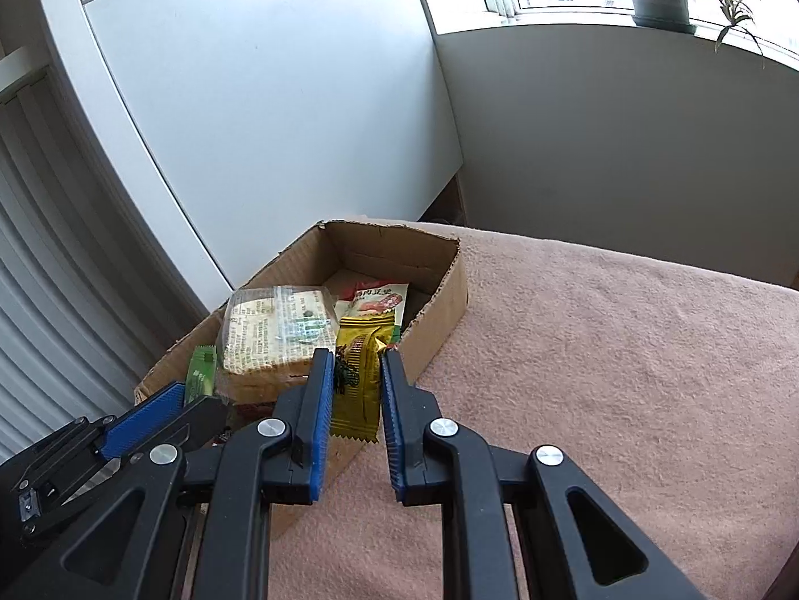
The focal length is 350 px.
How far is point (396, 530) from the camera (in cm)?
16.6
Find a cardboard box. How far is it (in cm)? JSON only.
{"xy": [338, 254], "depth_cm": 37.5}
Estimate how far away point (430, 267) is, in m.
0.298
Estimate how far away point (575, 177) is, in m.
0.617
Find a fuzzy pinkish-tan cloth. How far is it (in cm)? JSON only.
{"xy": [622, 354], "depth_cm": 19.5}
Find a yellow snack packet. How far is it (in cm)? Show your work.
Position in the image: (360, 336)
Edge pixels: (349, 437), (368, 315)
Size in the image = √((368 − 349)² + (437 − 315)²) = 123 px
True size ≈ 4.6 cm
Depth = focal length × true size / size in the image = 350 × 4.6 / 123 = 13.1 cm
